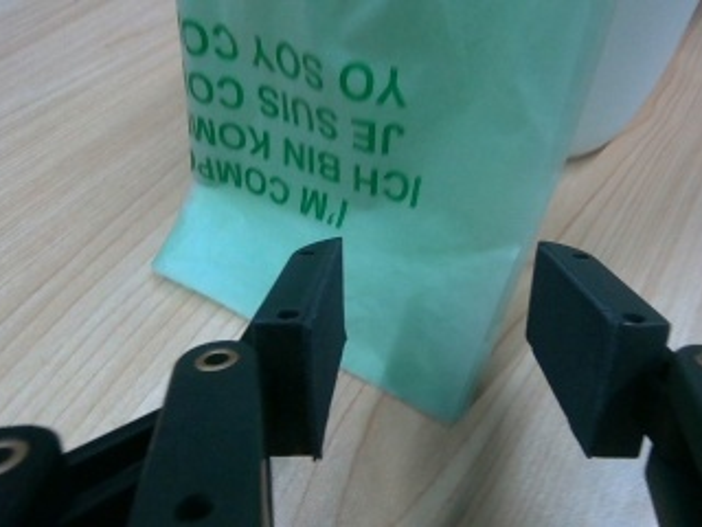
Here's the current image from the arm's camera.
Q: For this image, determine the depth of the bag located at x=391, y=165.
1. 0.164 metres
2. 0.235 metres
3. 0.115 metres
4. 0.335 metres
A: 3
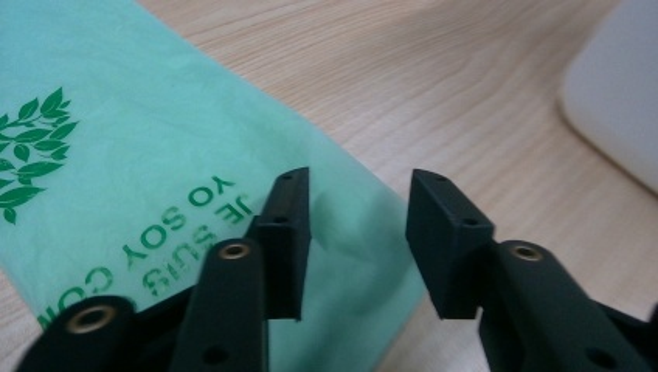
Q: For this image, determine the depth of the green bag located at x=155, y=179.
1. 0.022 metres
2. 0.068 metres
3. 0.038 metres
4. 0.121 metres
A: 4
